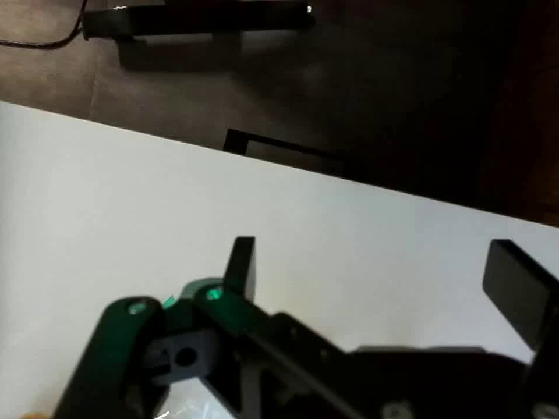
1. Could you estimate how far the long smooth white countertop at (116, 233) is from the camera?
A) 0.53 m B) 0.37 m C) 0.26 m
A) 0.53 m
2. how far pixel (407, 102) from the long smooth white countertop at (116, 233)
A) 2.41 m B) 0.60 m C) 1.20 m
C) 1.20 m
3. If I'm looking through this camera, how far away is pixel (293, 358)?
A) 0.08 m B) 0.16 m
A) 0.08 m
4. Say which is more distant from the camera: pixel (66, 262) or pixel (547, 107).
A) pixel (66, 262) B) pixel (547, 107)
B) pixel (547, 107)
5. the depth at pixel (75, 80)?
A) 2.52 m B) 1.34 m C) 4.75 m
B) 1.34 m
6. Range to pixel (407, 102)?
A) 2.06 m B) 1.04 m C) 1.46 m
C) 1.46 m
